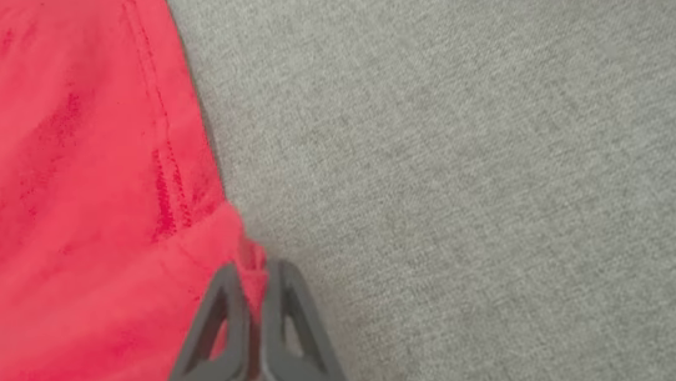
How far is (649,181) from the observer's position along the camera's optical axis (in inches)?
6.29

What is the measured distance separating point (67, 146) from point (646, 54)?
172 mm

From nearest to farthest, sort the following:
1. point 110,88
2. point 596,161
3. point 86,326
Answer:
1. point 86,326
2. point 596,161
3. point 110,88

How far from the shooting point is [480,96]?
0.181m

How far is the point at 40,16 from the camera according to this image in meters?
0.218

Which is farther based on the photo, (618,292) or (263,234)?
(263,234)

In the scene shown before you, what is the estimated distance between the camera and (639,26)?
182mm

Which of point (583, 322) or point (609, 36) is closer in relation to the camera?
point (583, 322)

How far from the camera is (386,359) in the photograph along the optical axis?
150mm

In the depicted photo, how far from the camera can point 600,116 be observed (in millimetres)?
170

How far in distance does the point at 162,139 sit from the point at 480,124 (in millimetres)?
92

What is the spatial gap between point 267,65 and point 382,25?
0.040 meters

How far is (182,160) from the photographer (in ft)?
0.574

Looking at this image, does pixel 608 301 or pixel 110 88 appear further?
pixel 110 88

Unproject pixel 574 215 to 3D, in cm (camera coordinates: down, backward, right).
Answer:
(0.6, -15.9, 5.9)

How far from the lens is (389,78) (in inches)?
7.50

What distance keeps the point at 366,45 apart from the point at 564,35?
0.058m

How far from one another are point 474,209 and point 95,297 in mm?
100

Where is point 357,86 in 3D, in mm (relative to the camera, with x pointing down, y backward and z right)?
(-32, -192, 5)

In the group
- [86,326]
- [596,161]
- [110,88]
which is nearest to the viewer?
[86,326]

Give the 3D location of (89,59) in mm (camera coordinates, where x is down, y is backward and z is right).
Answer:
(-45, -203, -86)

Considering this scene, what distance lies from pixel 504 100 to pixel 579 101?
19mm

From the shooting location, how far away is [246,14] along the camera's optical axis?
220 mm
